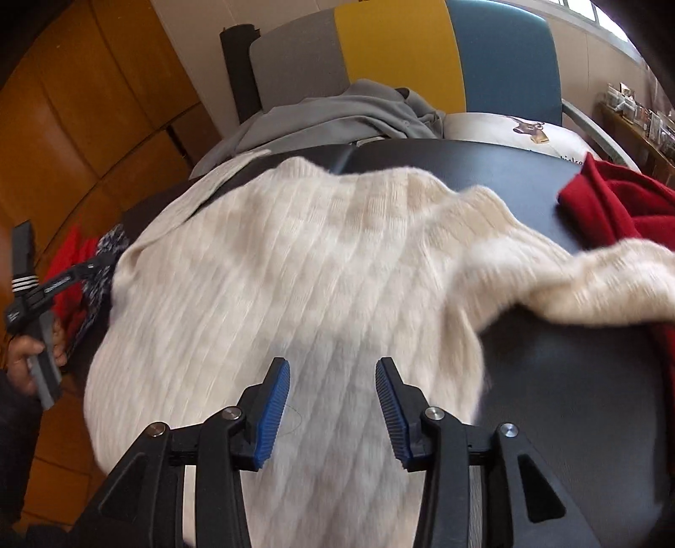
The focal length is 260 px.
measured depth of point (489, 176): 0.253 metres
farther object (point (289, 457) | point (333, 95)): point (333, 95)
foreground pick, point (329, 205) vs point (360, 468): point (360, 468)
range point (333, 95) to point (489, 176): 0.737 metres
